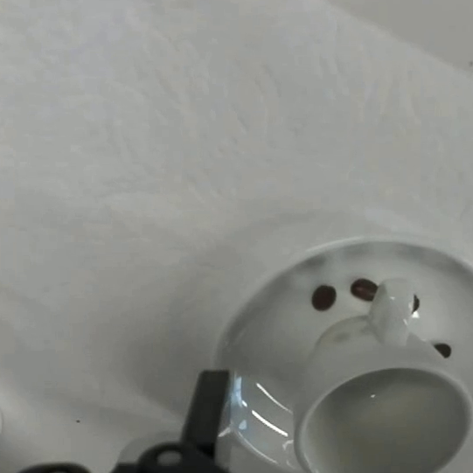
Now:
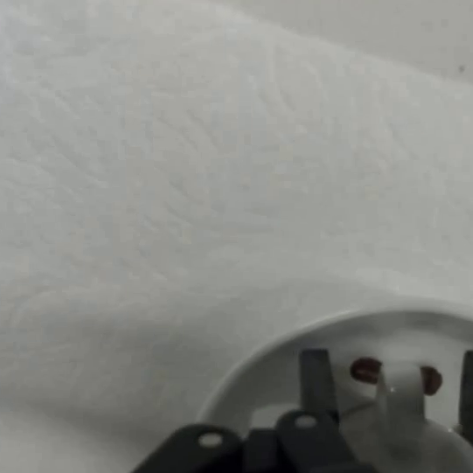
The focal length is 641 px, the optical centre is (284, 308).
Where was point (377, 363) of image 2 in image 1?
[374, 286]
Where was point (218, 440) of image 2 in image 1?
on the gripper
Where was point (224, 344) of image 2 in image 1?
[255, 255]
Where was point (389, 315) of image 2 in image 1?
[388, 247]
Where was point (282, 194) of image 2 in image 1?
[322, 140]
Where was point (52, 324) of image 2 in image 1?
[124, 220]
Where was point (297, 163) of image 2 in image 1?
[338, 117]
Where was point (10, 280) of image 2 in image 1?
[98, 179]
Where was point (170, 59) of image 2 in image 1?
[258, 22]
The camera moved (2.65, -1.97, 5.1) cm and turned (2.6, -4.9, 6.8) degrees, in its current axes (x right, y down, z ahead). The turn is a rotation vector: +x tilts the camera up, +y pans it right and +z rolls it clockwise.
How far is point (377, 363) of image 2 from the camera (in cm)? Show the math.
Same point in image 1: (374, 286)
Lens distortion: small
Corrected for the turn = (374, 286) rotated by (-2.6, 4.9, -6.8) degrees = (429, 301)
Shift in y = 301 − 363 = -62 px
Pixels from centre = 301 − 308 = -7 px
Depth = (focal length × move down − pixels from centre × move ahead) ÷ shift = (641 × (-1.97) − (-7) × 5.1) ÷ (-62) = (-1262.77 − (-35.7)) ÷ (-62) = -1227.07 ÷ (-62) = 19.8 cm
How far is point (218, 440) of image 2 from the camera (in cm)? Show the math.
Same point in image 1: it moves with the camera, so can't triangulate
Depth ≈ 11.8 cm
